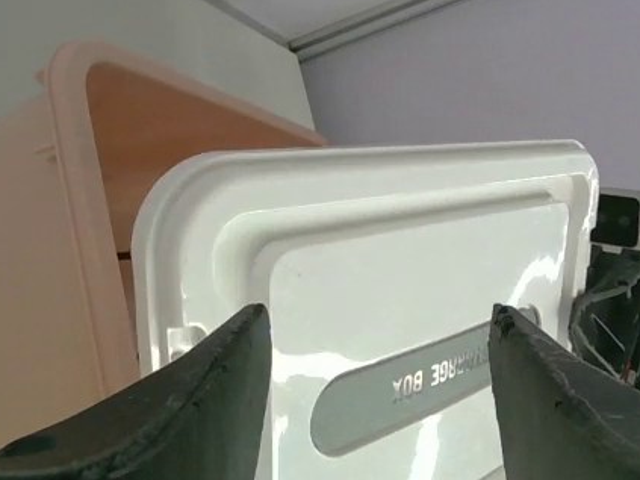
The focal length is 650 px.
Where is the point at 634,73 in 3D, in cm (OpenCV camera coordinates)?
(40.7, -21.6, 80.1)

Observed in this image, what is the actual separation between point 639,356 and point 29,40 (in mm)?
480

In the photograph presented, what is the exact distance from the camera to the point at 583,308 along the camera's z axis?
0.386 metres

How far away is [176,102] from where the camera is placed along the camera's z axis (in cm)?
37.5

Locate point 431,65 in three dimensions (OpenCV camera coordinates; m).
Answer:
(0.160, -0.247, 0.910)

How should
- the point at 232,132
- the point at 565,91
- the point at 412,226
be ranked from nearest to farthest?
the point at 412,226, the point at 232,132, the point at 565,91

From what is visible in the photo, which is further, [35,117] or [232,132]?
[232,132]

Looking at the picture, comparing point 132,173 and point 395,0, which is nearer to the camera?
point 132,173

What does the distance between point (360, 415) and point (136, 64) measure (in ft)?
0.668

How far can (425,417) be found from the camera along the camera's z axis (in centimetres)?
28.2

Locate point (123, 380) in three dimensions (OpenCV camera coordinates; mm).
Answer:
(-77, 56, 265)

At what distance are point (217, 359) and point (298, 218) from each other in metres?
0.108

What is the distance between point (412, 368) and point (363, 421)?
0.032m

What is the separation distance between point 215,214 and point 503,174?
0.504 ft

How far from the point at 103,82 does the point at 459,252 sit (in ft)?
0.626

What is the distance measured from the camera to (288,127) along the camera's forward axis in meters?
0.472

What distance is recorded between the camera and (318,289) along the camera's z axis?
223 mm

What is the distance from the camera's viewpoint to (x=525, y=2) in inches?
33.67

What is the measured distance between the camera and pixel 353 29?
940 mm

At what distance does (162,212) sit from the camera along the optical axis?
0.598ft

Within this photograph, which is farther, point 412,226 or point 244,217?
point 412,226

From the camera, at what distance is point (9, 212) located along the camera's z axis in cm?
30.1

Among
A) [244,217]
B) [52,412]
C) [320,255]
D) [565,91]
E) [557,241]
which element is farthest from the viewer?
[565,91]
